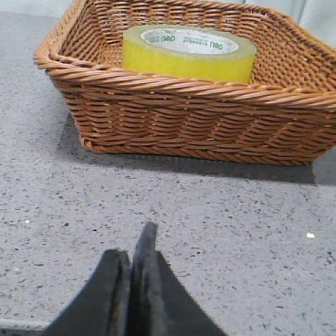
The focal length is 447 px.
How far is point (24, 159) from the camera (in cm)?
30.2
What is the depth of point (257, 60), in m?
0.517
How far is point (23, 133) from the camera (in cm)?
33.7
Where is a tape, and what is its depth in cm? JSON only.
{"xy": [188, 54], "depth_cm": 33.5}
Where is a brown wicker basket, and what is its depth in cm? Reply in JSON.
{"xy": [209, 118], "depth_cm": 28.8}
